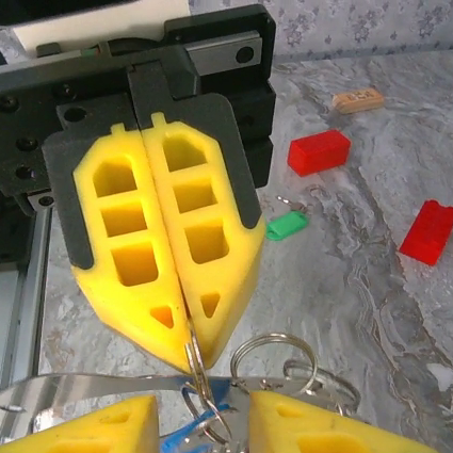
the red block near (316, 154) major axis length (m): 0.068
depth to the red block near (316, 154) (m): 0.440
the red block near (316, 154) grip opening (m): 0.038
